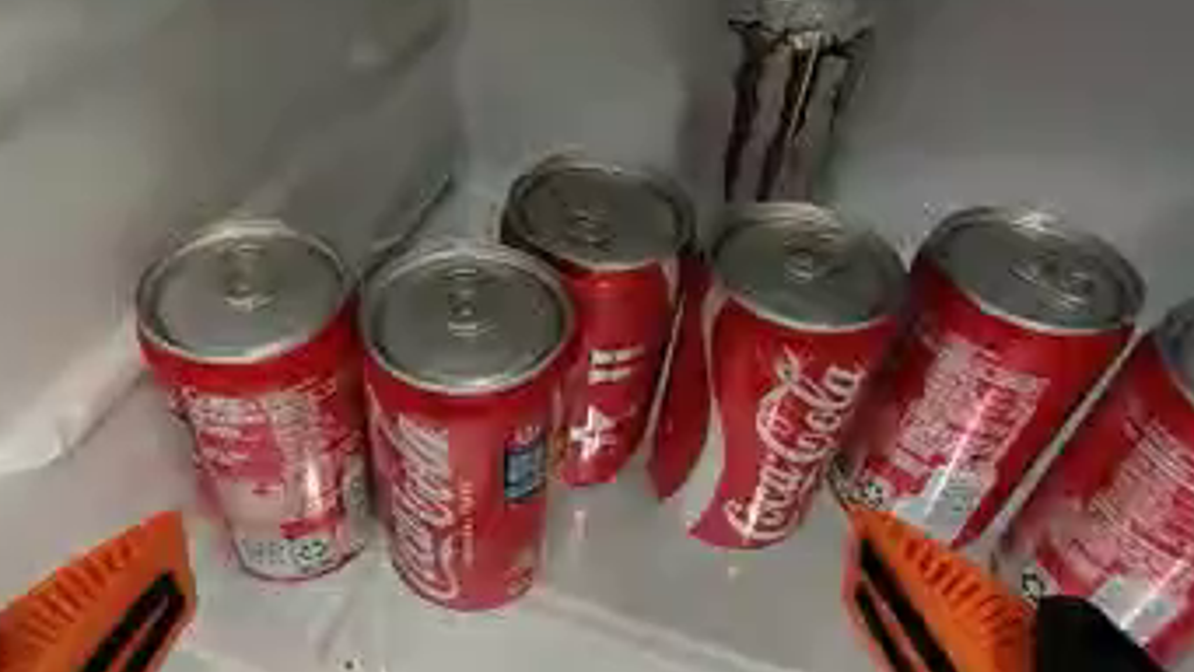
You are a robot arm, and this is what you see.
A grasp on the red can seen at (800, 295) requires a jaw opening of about 2.0 inches.
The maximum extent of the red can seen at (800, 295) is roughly 4.1 inches.
